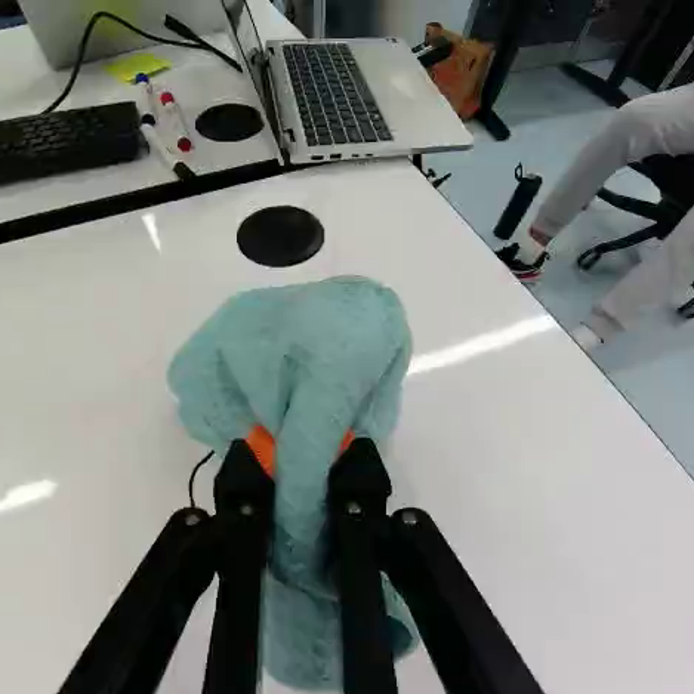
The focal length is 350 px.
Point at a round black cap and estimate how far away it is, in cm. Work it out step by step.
Position in the image: (280, 236)
Endpoints: (237, 236), (324, 236)
Size in the image = 324 − 237 = 87 px
Physical size ≈ 9.0 cm
Depth = focal length × physical size / size in the image = 350 × 9.0 / 87 = 36.2 cm
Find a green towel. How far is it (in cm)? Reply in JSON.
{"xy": [292, 357], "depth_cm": 13.2}
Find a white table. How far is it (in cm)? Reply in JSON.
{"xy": [34, 385], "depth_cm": 28.5}
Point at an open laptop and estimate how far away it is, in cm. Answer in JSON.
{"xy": [351, 96], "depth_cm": 46.5}
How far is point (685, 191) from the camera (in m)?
1.058
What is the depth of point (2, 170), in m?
0.392
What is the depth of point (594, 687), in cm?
19.1
